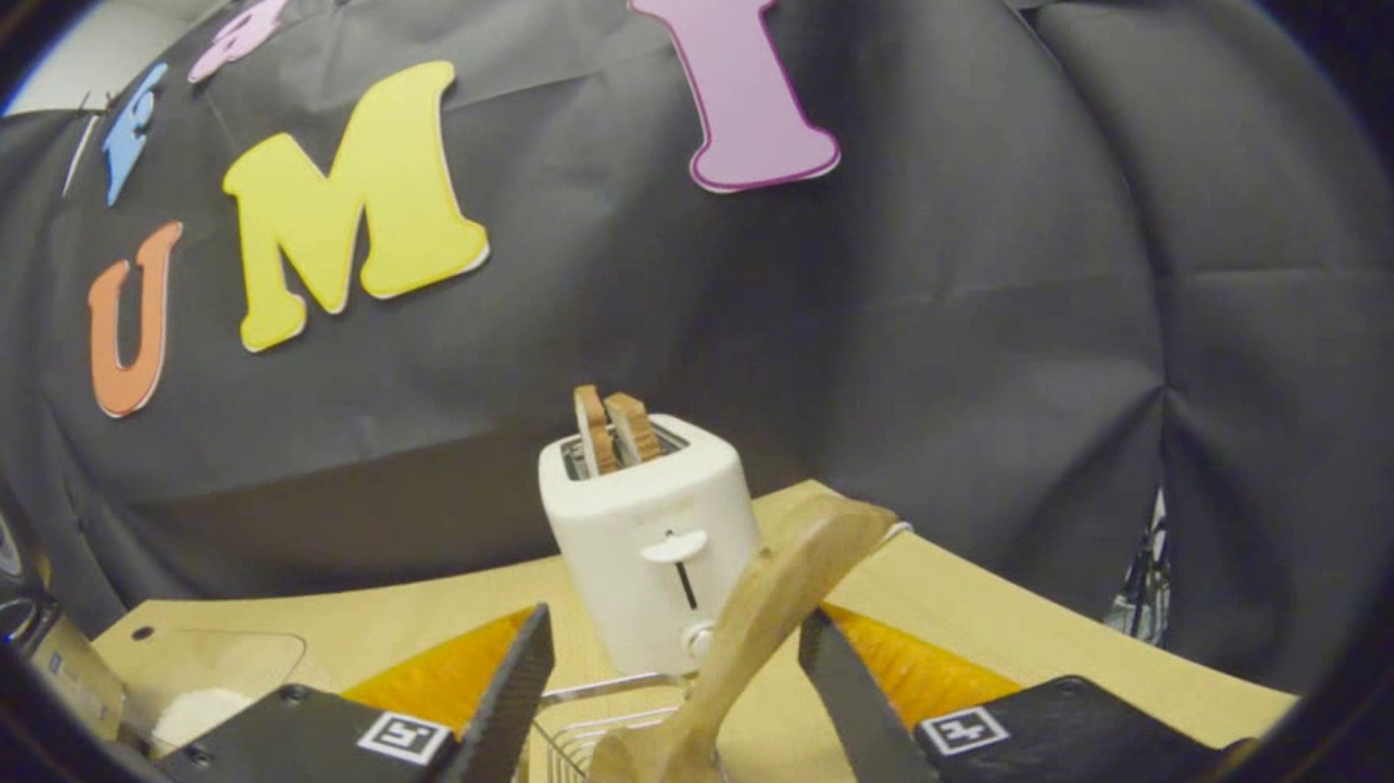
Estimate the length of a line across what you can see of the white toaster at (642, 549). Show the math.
Physical span ≈ 10.9 cm
Opposite edges: (570, 570), (755, 518)
Apparent span = √((755 − 570)² + (570 − 518)²) = 192 px
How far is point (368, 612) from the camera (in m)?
0.470
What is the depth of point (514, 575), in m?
0.520
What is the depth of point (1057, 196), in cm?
40.5
